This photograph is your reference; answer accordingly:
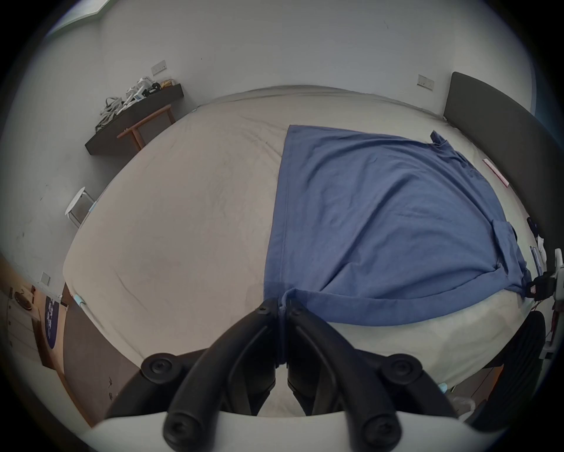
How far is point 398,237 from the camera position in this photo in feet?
0.628

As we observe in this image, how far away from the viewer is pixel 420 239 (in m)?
0.185

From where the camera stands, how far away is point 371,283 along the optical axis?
160mm

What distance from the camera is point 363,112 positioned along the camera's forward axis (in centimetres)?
54.5

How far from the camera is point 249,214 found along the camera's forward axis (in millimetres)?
246

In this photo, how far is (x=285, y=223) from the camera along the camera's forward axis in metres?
0.228

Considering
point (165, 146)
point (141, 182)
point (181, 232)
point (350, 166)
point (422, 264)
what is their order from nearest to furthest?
point (422, 264) → point (181, 232) → point (350, 166) → point (141, 182) → point (165, 146)

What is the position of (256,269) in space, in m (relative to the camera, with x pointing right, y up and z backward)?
(-0.031, -0.050, -0.193)

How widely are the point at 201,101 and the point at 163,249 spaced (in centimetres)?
149.0

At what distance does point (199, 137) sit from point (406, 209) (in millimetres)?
612

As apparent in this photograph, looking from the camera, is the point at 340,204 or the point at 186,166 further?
the point at 186,166

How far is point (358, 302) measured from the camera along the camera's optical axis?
0.467 ft

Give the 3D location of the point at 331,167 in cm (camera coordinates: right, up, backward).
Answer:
(9.6, 11.5, -30.1)

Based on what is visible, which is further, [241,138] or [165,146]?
[165,146]

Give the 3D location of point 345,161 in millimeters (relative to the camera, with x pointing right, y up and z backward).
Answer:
(131, 135, -313)

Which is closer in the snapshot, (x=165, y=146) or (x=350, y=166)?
(x=350, y=166)

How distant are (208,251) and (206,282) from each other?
45 millimetres

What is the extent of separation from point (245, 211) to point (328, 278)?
154 mm

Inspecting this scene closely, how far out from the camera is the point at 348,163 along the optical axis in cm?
30.8

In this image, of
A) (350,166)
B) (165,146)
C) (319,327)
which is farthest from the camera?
(165,146)

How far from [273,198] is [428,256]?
248mm

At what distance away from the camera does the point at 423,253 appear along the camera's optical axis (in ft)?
0.564

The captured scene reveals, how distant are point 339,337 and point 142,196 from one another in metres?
0.465
